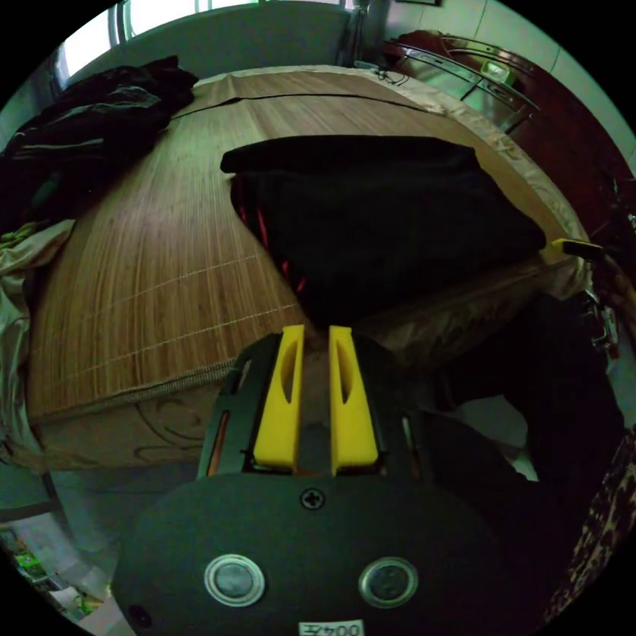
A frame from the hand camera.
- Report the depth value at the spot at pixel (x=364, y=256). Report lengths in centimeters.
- 19.2 centimeters
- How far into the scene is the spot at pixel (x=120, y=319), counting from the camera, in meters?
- 0.158 meters
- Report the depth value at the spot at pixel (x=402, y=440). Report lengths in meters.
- 0.063 meters
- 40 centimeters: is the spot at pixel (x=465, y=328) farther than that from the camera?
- nope
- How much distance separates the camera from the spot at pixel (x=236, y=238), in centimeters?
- 20.4 centimeters
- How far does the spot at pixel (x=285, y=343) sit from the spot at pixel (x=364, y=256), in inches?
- 5.0 inches
